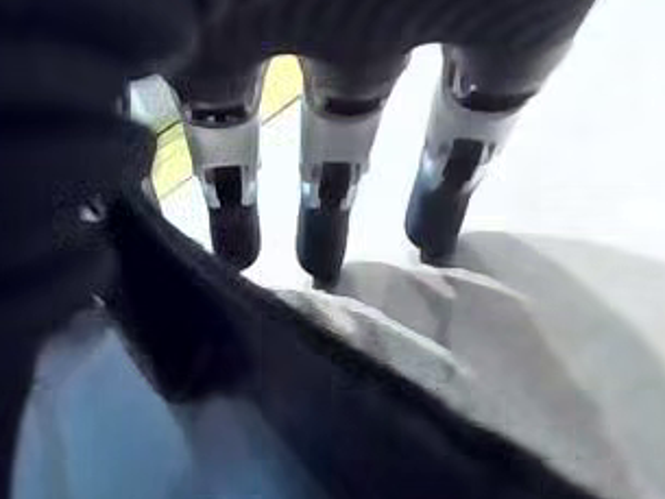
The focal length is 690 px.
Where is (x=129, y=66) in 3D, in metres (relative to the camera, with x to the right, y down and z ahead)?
(-0.019, -0.017, 0.065)

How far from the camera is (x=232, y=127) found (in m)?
0.144

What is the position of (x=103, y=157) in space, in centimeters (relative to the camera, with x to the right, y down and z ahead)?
(-2.1, -0.8, 6.3)

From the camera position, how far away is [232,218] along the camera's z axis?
167mm

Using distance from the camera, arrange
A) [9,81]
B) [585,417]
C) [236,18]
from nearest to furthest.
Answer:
[9,81], [236,18], [585,417]

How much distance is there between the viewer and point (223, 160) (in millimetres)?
153

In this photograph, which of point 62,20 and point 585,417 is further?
point 585,417

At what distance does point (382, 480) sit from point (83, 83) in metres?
0.056

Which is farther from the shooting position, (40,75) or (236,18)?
(236,18)

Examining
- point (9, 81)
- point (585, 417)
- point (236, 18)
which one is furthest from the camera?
point (585, 417)

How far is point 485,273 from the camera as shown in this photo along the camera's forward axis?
7.14 inches

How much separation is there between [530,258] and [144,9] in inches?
5.34

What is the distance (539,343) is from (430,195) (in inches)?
1.65

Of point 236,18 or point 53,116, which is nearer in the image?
point 53,116

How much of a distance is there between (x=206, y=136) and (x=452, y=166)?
52 mm

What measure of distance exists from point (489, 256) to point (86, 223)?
0.449ft

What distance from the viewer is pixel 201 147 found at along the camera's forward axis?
0.492 feet

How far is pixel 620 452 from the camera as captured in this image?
0.139 metres

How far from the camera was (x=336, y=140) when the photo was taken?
0.146m

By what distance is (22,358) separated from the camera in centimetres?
6.2

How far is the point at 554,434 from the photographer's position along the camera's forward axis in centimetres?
14.1

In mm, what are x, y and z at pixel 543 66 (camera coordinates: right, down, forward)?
(32, -28, 122)
